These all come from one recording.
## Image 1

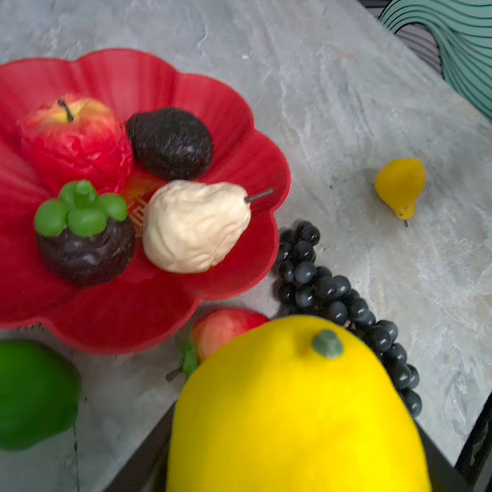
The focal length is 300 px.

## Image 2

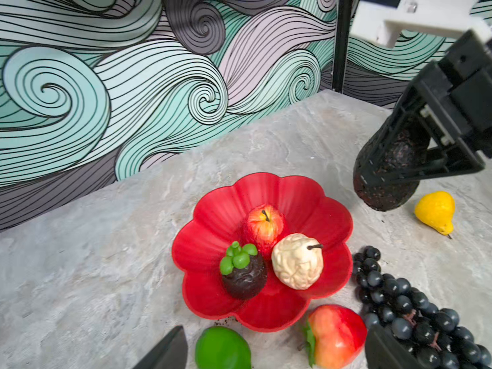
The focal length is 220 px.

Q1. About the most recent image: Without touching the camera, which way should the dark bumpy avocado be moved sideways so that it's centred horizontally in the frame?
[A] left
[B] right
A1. A

